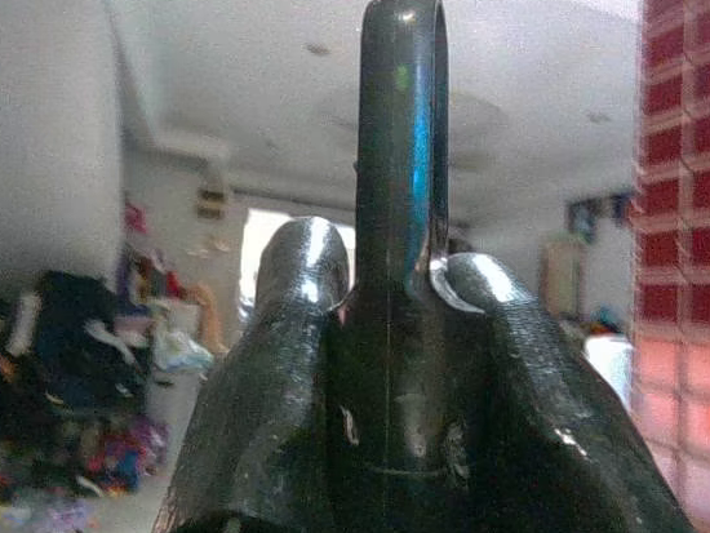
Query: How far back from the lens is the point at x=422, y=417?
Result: The z-distance from the camera to the point at x=422, y=417 is 6.6 cm.
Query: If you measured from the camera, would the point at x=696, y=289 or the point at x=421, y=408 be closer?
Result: In the comparison between the point at x=696, y=289 and the point at x=421, y=408, the closer to the camera is the point at x=421, y=408.
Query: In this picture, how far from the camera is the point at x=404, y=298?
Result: Judging by eye, the point at x=404, y=298 is 6.7 cm from the camera.
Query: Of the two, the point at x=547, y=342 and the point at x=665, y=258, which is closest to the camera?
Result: Between the point at x=547, y=342 and the point at x=665, y=258, the one more in the foreground is the point at x=547, y=342.
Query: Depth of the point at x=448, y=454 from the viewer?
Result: The point at x=448, y=454 sits 6.6 cm from the camera.
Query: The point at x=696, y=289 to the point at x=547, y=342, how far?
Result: The point at x=696, y=289 and the point at x=547, y=342 are 46.4 cm apart.
